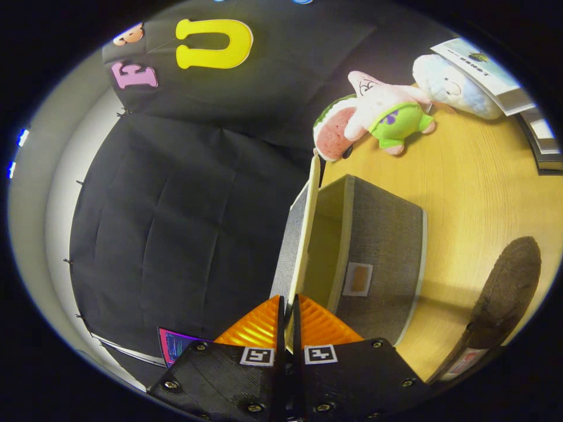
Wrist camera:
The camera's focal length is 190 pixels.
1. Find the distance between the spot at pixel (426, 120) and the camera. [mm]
252 mm.
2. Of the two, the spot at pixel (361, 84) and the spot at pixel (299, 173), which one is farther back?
the spot at pixel (299, 173)
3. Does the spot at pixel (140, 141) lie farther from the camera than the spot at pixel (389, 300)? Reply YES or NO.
YES.
